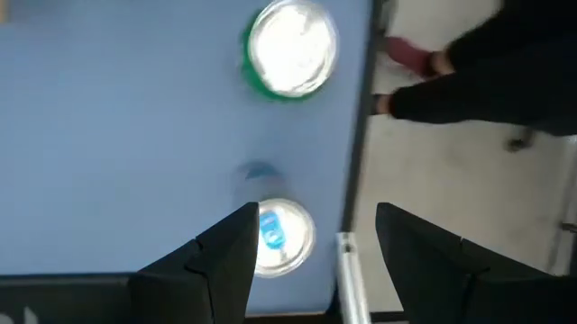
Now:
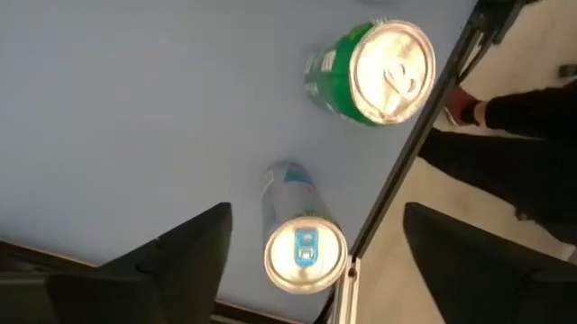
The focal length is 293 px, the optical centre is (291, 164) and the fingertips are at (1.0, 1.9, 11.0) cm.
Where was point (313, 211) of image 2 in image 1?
[270, 195]
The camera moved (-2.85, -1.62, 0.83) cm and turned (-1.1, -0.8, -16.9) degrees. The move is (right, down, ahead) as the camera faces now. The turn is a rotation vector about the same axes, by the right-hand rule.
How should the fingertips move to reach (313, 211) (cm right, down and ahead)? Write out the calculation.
Same point in image 1: (270, 195)
Lens distortion: small
Corrected for the turn = (270, 195) rotated by (1.1, 0.8, 16.9) degrees = (267, 183)
Disparity in x = 267 − 313 = -46 px
Pixels from centre = 267 − 291 = -24 px
Depth = (focal length × move right − pixels from centre × move ahead) ÷ disparity = (293 × (-2.85) − (-24) × 0.83) ÷ (-46) = (-835.05 − (-19.92)) ÷ (-46) = -815.13 ÷ (-46) = 17.7 cm
Right of the camera = (x − centre x) × depth ÷ focal length = (313 − 291) × 17.7 ÷ 293 = 1.3 cm
Down from the camera = (y − centre y) × depth ÷ focal length = (211 − 164) × 17.7 ÷ 293 = 2.8 cm
From the fingertips = (right, down, depth) − fingertips = (1.3, 2.8, 17.7) − (1.0, 1.9, 11.0) = (0.3, 0.9, 6.7) cm
Is that point where the fingertips would close? no
